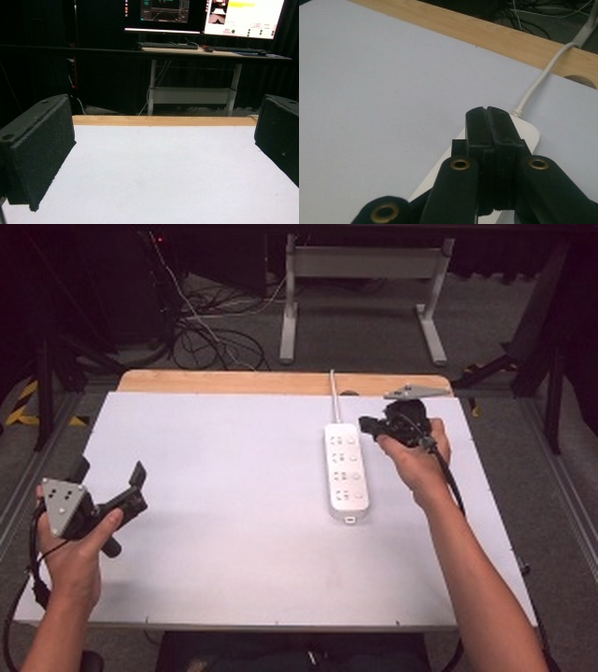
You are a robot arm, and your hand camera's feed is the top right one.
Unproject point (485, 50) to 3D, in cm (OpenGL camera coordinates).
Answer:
(5.6, 9.3, -35.3)

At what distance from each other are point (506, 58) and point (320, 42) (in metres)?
0.320

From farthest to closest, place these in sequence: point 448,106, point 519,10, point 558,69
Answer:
point 519,10 → point 558,69 → point 448,106

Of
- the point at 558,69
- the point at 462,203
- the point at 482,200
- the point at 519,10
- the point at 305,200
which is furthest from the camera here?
the point at 519,10

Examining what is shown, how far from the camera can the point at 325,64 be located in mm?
371

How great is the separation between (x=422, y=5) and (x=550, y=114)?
37.7 centimetres

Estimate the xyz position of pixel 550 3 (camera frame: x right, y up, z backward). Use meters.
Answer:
(0.807, 0.857, -1.791)

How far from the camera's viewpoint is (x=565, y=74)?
33.1 centimetres

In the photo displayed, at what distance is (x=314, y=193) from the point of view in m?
0.233

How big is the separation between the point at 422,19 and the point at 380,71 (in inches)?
7.09

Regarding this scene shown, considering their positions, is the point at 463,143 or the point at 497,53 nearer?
the point at 463,143

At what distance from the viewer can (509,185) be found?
7.7cm

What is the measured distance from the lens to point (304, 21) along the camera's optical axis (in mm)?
469

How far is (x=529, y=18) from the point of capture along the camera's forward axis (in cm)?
168.4

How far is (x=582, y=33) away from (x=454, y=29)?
53.23 inches

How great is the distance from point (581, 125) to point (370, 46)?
33.3cm

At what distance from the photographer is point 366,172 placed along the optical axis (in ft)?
0.791

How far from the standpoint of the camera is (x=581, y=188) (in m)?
0.209

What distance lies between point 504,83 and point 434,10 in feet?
0.901

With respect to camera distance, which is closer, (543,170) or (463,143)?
(543,170)

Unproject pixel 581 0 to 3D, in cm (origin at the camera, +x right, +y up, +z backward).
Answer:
(96.3, 80.8, -162.5)

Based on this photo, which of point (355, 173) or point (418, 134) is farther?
point (418, 134)

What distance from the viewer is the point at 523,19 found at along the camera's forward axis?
168.8 cm
